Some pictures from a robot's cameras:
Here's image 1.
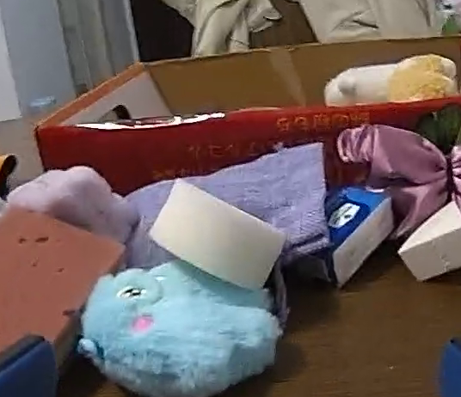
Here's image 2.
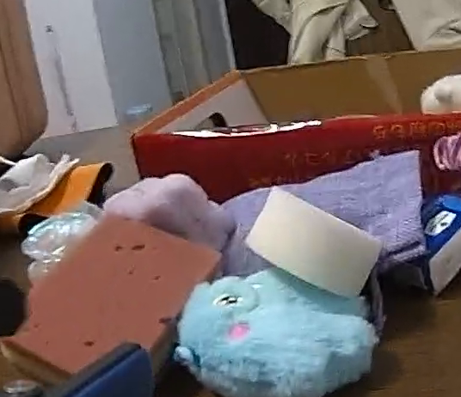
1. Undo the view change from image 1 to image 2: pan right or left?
Right
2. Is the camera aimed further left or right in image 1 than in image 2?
Right
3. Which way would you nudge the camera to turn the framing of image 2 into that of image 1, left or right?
Right
